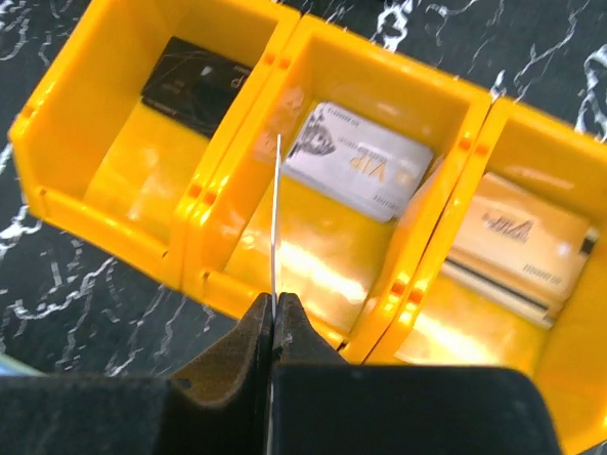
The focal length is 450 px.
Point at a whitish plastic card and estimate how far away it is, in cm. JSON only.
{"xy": [356, 161], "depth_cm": 31.3}
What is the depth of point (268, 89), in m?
0.248
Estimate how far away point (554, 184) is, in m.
0.278
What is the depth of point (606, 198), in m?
0.267
